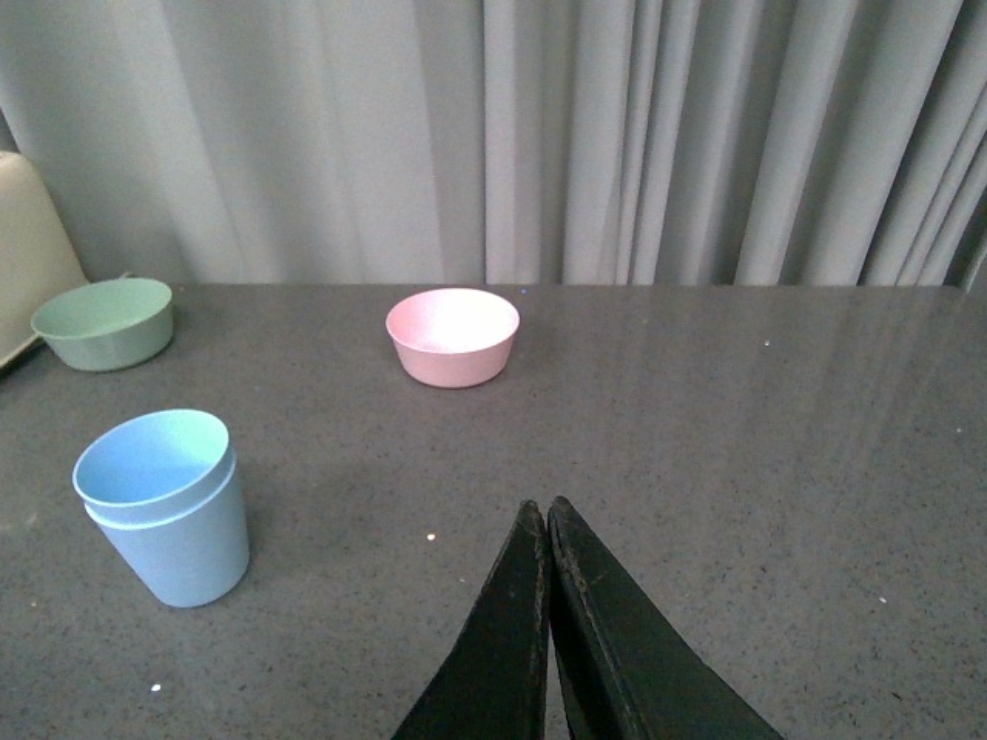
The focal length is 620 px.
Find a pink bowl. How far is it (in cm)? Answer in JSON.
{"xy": [451, 333], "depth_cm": 61.2}
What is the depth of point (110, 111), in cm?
63.7
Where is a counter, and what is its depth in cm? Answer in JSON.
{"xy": [741, 432], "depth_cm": 49.3}
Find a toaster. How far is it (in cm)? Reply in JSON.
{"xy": [26, 255], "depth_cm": 60.3}
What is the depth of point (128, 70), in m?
0.605
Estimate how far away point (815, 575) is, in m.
0.375
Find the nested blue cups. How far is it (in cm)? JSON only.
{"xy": [164, 500], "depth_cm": 30.1}
